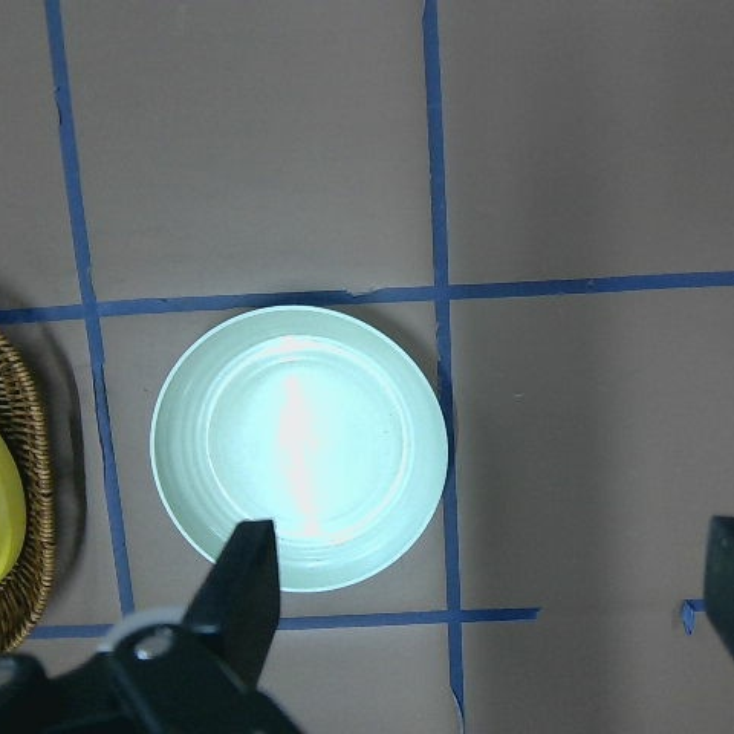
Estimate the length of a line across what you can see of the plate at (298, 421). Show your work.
Actual size: about 19.9 cm
Opposite edges: (160, 391), (438, 500)
Size in pixels = sqrt((438 - 160)^2 + (500 - 391)^2) = 299 px
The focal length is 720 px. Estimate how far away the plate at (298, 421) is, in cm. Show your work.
Depth = focal length * actual size / size in pixels = 720 * 19.9 / 299 = 47.9 cm
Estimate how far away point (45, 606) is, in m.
0.522
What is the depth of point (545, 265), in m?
0.480
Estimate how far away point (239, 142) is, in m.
0.466
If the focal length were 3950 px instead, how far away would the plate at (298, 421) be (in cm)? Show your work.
Depth = focal length * actual size / size in pixels = 3950 * 19.9 / 299 = 262.9 cm
